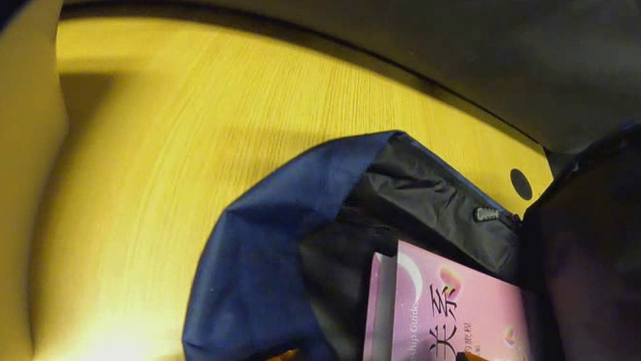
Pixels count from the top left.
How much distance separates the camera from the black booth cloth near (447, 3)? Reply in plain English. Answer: The range from the camera to the black booth cloth near (447, 3) is 23 centimeters.
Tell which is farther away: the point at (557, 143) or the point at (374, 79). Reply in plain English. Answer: Between the point at (557, 143) and the point at (374, 79), the one lying at greater depth is the point at (557, 143).
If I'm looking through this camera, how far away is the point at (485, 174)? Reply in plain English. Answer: Measured from the camera, the point at (485, 174) is 37 centimeters away.
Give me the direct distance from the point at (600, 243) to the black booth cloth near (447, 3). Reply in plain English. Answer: Measured in 3D, the distance from the point at (600, 243) to the black booth cloth near (447, 3) is 26 centimeters.
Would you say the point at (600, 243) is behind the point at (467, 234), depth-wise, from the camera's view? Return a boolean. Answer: False
